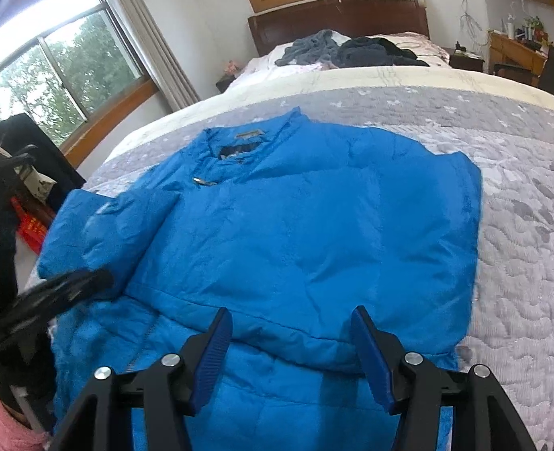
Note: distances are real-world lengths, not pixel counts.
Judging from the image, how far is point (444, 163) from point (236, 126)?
30.7cm.
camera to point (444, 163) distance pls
15.0cm.
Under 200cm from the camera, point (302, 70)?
Yes.
